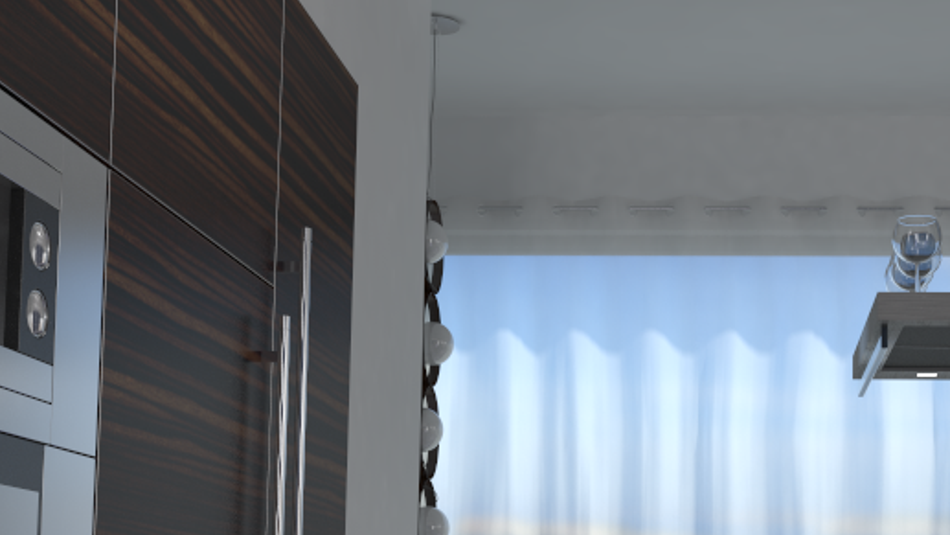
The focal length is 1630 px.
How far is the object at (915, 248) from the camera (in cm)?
413.1
